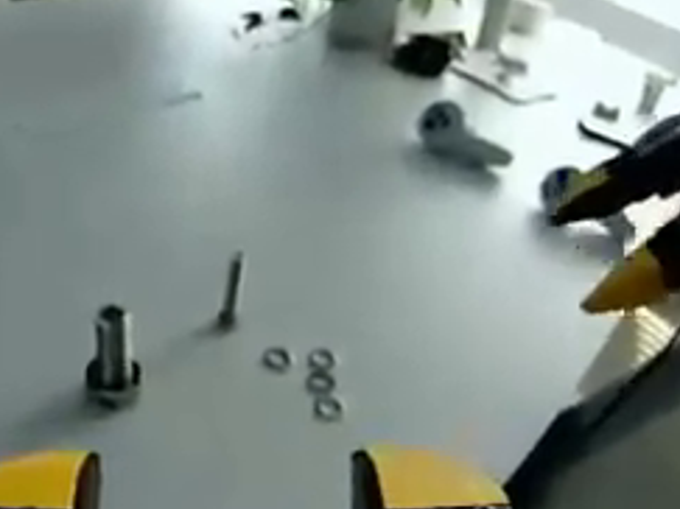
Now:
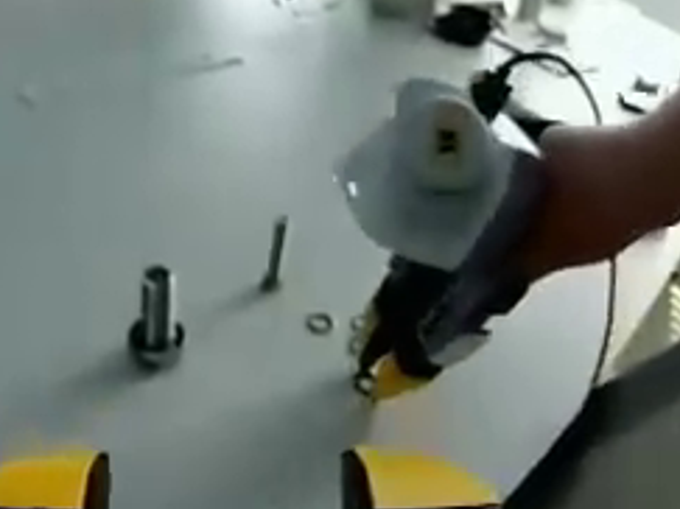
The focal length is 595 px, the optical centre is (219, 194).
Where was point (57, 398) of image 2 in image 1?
[16, 436]
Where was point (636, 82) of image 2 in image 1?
[596, 107]
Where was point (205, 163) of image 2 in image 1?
[163, 199]
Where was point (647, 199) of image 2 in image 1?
moved
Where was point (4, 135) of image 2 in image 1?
out of view
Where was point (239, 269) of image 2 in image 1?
[193, 307]
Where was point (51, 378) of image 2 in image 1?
[10, 416]
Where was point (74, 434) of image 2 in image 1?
hidden
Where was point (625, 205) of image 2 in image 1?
moved
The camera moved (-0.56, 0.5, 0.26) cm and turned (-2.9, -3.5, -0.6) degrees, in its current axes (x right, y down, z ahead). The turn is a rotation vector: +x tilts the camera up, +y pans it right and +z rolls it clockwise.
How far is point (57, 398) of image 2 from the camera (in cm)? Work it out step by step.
In image 1: (16, 436)
Lens distortion: too large to triangulate
Depth ≈ 32.3 cm
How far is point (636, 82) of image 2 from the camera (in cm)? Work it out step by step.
In image 1: (596, 107)
Lens distortion: too large to triangulate
Depth ≈ 89.6 cm
